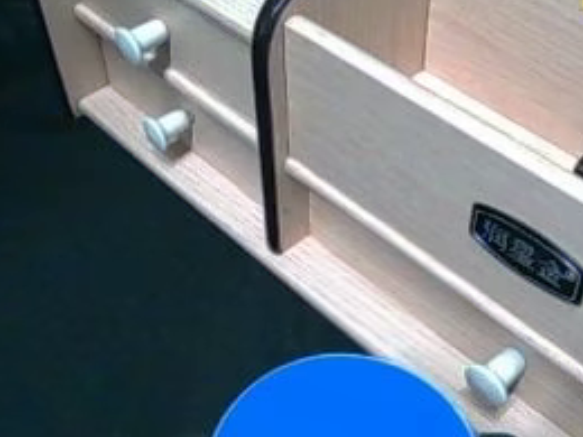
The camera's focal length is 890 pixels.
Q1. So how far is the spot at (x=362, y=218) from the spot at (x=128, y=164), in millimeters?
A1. 112 mm

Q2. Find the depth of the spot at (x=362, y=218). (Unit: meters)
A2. 0.233 m

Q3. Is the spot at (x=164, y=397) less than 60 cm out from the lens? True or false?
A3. true

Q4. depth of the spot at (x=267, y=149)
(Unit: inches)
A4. 9.6 in

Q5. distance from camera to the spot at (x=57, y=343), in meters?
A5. 0.261 m

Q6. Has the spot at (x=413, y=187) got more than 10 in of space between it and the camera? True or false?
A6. false

